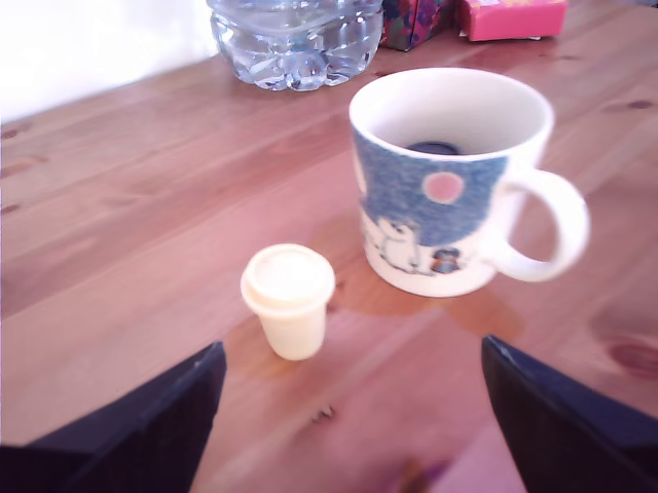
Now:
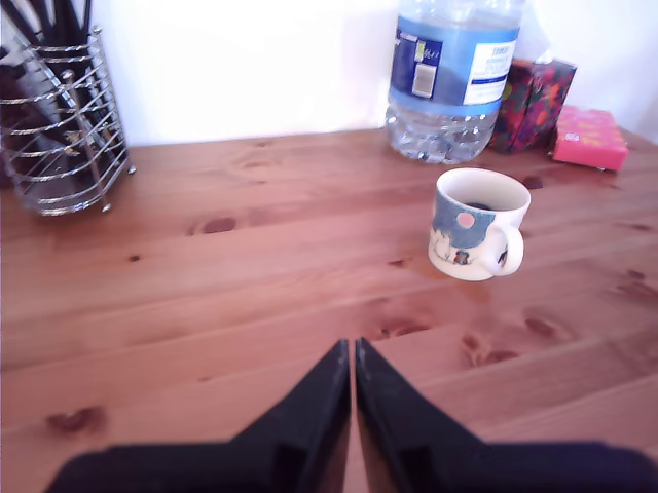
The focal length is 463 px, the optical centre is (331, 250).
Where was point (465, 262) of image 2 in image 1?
[453, 267]
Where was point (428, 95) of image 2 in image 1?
out of view
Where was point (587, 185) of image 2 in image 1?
[534, 64]
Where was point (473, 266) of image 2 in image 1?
[470, 269]
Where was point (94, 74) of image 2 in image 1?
out of view
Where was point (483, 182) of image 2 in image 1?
[433, 94]
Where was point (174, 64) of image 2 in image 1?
out of view
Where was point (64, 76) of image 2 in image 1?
out of view
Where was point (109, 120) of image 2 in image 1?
out of view
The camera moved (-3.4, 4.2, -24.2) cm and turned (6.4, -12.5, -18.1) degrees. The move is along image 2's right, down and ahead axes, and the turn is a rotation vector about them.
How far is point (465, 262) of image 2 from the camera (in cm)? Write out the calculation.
Same point in image 1: (453, 267)
Lens distortion: small
With the camera's turn undone = (453, 267) rotated by (-6.4, 12.5, 18.1) degrees = (549, 380)
Shift in y = 380 - 262 = 118 px
Pixels from centre = 380 - 250 = 130 px
Depth = (focal length × move down - pixels from centre × move ahead) / shift = (463 × 4.2 - 130 × (-24.2)) / 118 = (1944.6 - (-3146)) / 118 = 5090.6 / 118 = 43.1 cm
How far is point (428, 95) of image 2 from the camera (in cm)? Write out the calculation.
Same point in image 1: out of view, so can't triangulate
Depth ≈ 58.4 cm
